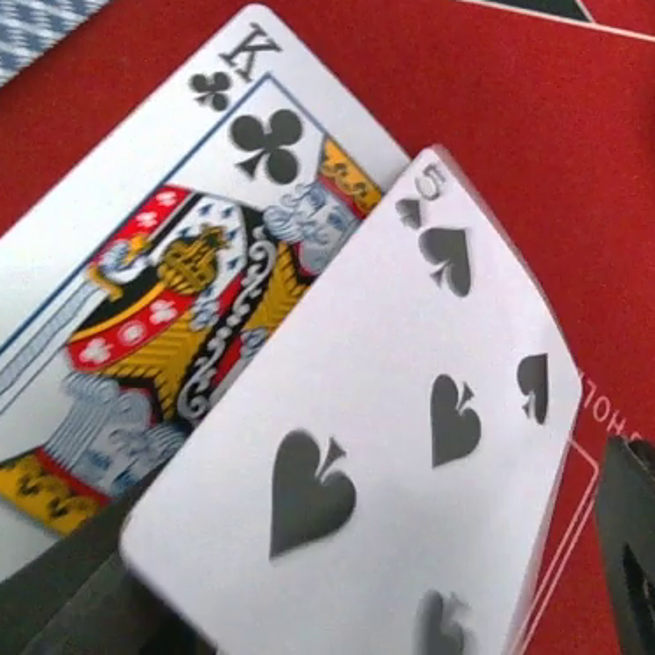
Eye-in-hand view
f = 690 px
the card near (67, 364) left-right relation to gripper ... left
